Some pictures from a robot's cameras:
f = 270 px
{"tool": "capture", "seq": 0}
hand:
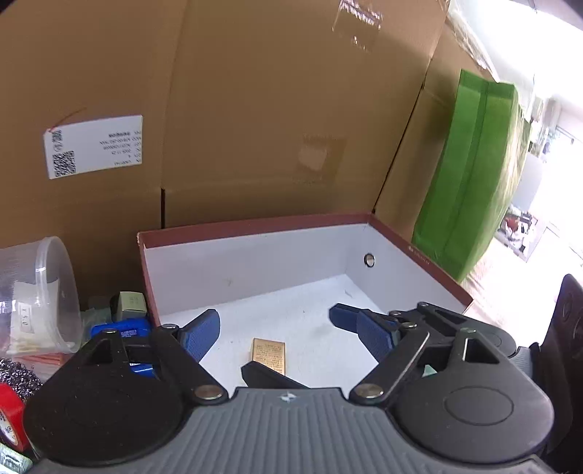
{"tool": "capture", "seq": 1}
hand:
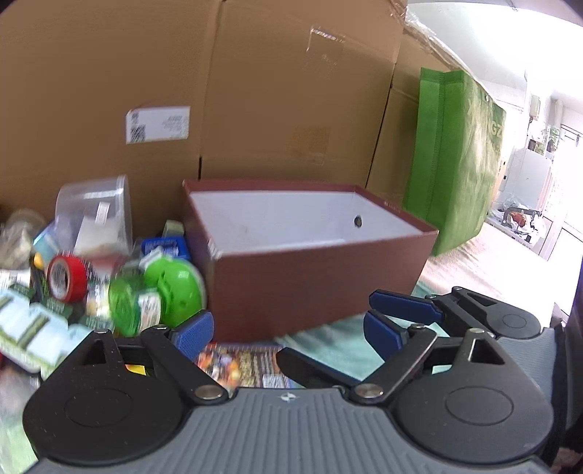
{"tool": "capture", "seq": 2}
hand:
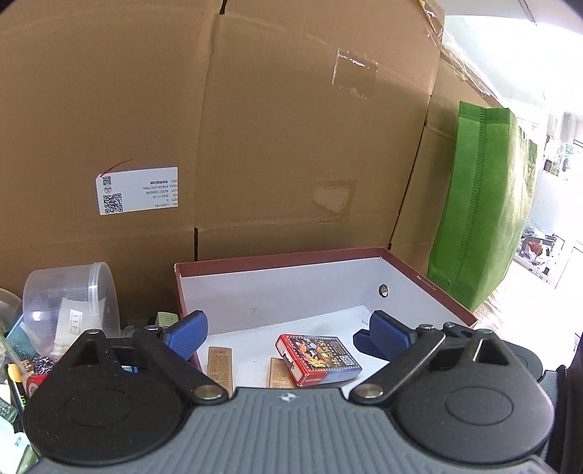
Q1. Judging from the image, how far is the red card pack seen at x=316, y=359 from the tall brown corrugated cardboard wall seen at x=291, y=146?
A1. 22 cm

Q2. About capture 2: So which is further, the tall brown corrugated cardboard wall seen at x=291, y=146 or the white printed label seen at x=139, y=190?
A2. the tall brown corrugated cardboard wall

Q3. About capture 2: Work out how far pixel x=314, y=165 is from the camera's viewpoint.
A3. 30 cm

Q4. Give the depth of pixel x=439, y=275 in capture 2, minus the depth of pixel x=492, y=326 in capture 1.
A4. 30 cm

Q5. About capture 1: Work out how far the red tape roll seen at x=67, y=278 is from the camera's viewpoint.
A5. 17 cm

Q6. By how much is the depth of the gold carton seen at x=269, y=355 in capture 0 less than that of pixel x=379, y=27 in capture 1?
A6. 10 cm

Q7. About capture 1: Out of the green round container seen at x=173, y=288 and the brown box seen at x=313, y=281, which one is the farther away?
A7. the brown box

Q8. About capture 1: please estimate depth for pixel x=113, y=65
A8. 20 cm

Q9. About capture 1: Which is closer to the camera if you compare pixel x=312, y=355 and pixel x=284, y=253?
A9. pixel x=284, y=253

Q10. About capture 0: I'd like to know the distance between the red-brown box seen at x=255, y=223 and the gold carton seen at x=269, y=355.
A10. 12 cm

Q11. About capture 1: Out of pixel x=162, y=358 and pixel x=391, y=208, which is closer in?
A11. pixel x=162, y=358

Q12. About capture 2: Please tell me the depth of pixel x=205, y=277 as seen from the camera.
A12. 27 cm

